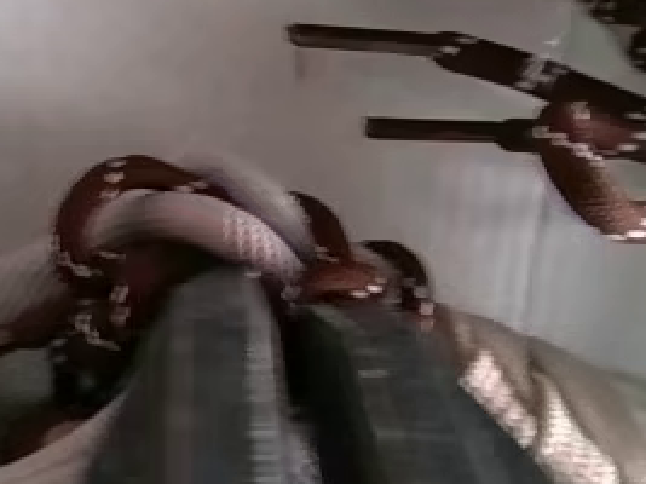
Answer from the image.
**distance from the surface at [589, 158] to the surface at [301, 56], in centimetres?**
around 4 centimetres

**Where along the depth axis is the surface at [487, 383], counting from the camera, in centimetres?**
around 11 centimetres

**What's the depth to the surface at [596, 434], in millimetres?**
around 112 millimetres

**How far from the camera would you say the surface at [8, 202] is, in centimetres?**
around 13 centimetres

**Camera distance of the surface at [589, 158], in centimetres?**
around 13 centimetres

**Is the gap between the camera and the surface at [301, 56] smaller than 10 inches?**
yep

